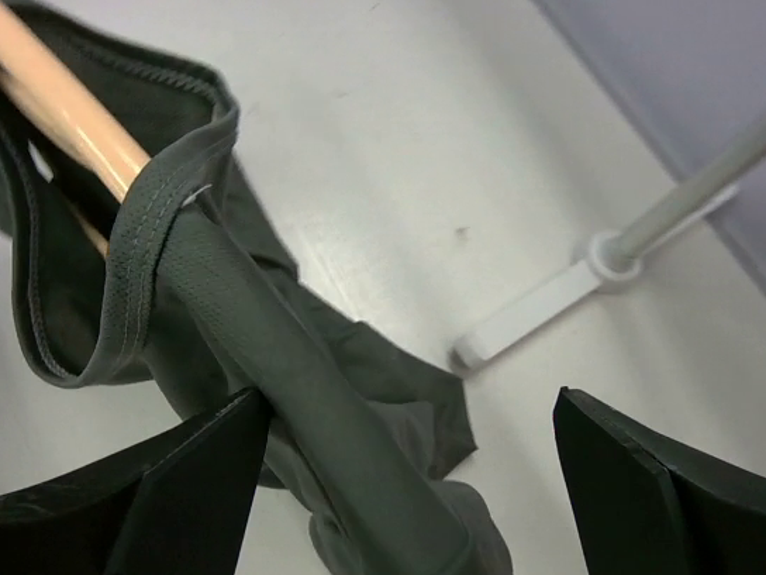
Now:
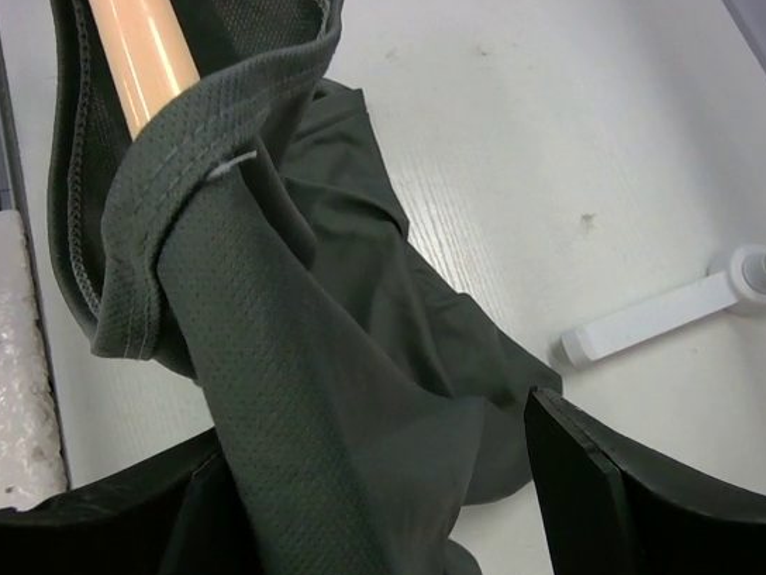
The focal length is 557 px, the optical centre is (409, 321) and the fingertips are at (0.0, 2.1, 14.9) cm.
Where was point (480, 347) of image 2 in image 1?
[384, 368]
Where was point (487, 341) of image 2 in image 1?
[390, 361]
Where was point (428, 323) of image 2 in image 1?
[332, 355]
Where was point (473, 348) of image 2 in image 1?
[378, 370]
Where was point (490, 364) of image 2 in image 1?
[396, 381]
